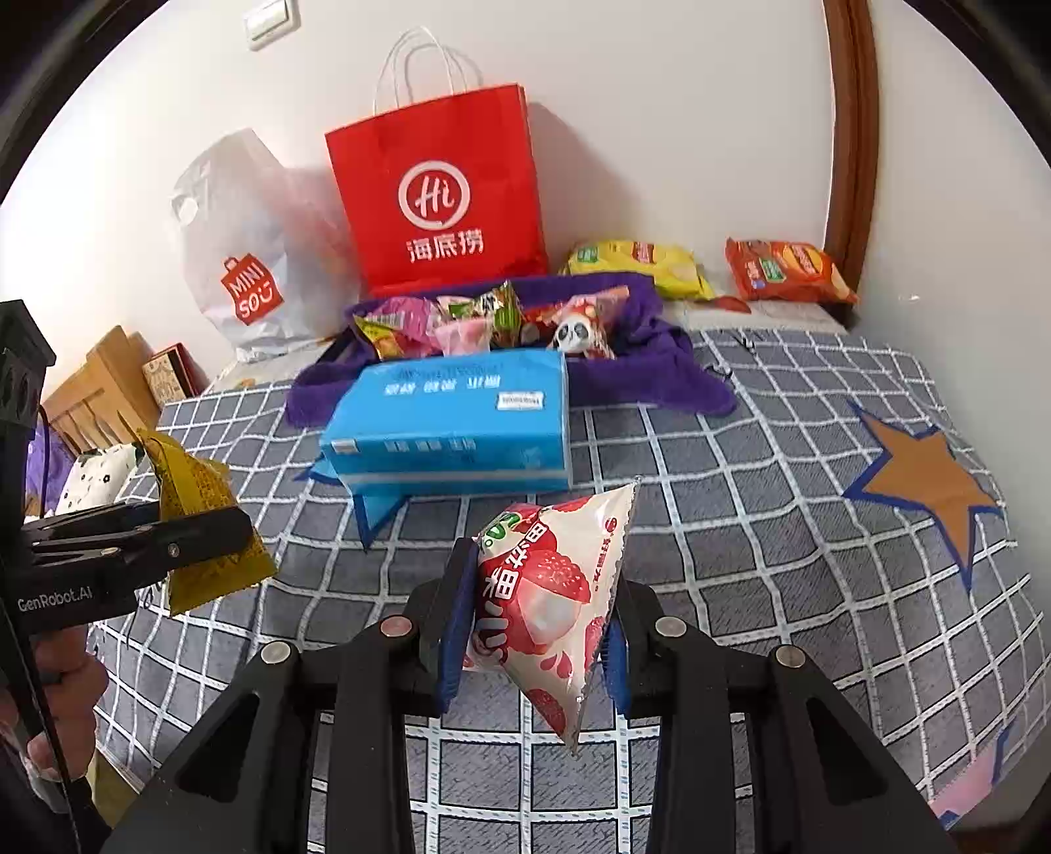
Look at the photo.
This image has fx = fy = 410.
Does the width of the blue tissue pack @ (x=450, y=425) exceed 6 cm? Yes.
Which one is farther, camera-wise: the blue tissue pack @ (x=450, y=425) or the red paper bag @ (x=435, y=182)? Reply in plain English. It would be the red paper bag.
